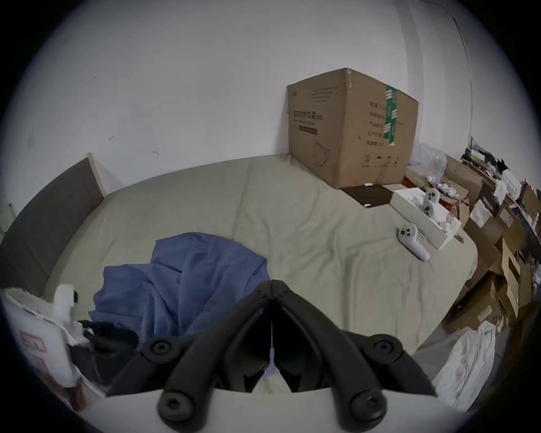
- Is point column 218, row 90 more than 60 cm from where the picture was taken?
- Yes
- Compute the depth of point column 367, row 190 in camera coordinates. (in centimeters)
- Point column 367, row 190 lies at roughly 62.6 cm from the camera.
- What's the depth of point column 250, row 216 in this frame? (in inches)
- Point column 250, row 216 has a depth from the camera of 19.5 in.
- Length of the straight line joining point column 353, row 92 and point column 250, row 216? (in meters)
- The distance separating point column 353, row 92 and point column 250, row 216 is roughly 0.576 m.
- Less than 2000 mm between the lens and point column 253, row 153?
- Yes
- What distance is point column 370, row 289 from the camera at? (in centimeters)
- Measured from the camera, point column 370, row 289 is 27.1 cm away.
